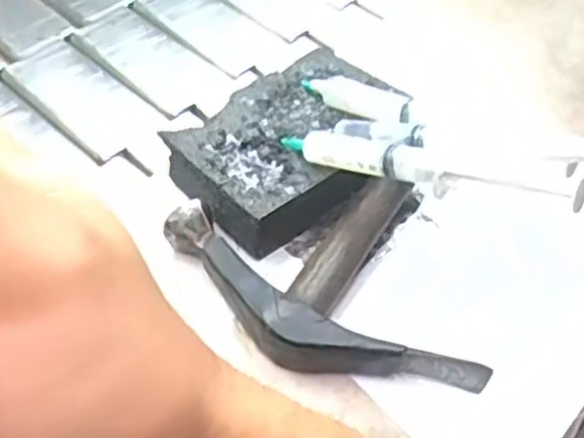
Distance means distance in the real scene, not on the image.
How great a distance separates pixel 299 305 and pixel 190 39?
31.9 cm

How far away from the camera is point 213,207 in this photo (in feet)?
1.26

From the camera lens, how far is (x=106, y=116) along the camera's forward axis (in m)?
0.53

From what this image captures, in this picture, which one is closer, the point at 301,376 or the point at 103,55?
the point at 301,376

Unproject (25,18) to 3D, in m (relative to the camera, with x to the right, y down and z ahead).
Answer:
(-0.214, -0.161, 0.583)

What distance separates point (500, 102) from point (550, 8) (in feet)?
0.35

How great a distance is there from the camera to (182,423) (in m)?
0.14

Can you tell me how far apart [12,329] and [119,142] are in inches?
15.60

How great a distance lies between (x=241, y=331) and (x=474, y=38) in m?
0.31

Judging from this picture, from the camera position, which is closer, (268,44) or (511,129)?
(511,129)

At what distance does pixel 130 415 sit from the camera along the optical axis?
136 millimetres

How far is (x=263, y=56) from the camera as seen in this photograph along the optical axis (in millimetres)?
580

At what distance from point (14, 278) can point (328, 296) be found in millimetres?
239

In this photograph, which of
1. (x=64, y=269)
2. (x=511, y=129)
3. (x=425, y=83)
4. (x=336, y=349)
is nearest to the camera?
(x=64, y=269)

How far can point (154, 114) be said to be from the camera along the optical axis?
20.91 inches

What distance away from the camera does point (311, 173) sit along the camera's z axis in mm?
382

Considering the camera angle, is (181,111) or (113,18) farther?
(113,18)

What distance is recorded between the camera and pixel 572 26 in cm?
54.1

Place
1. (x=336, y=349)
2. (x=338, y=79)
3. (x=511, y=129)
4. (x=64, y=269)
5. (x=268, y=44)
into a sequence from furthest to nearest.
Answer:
1. (x=268, y=44)
2. (x=511, y=129)
3. (x=338, y=79)
4. (x=336, y=349)
5. (x=64, y=269)

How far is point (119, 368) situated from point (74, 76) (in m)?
0.45

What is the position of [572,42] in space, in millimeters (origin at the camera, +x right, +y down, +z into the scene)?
(201, -127, 529)

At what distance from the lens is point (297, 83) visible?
0.43 meters

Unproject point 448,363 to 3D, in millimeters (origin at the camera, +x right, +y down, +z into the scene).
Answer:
(73, 67, 341)
